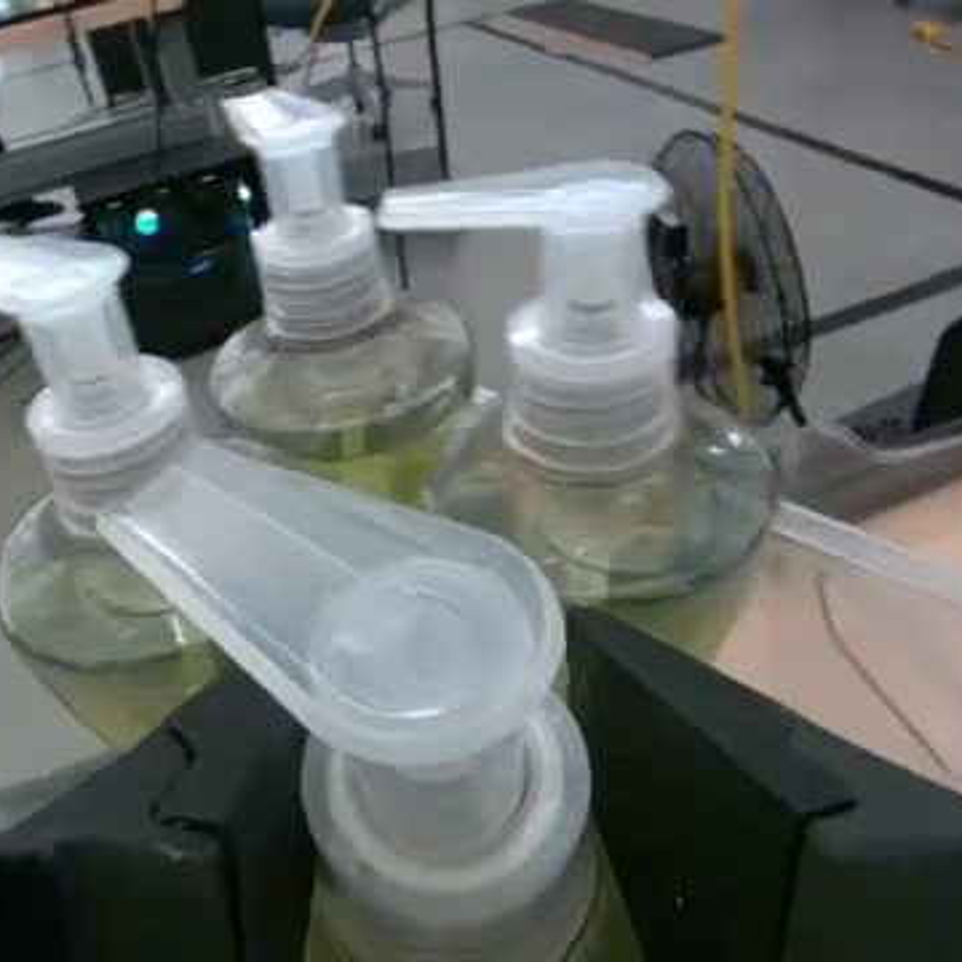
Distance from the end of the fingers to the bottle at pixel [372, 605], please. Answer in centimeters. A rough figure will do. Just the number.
3
